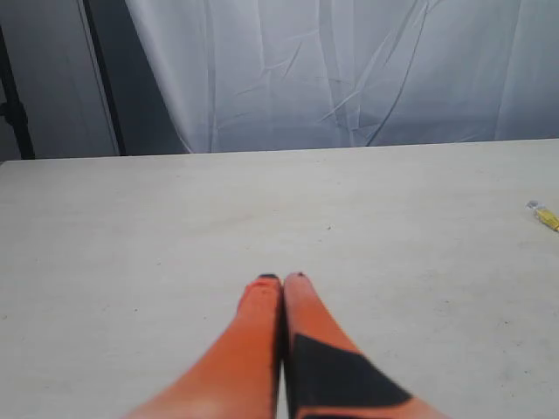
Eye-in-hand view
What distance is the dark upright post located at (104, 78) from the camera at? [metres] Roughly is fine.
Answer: 0.99 metres
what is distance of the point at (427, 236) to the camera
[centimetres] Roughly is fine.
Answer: 47 centimetres
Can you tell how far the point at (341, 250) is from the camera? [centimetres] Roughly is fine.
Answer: 45 centimetres
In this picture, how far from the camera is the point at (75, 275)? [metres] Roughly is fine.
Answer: 0.43 metres
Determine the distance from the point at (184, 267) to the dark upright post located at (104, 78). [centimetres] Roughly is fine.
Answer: 71 centimetres
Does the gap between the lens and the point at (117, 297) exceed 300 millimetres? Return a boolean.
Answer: True
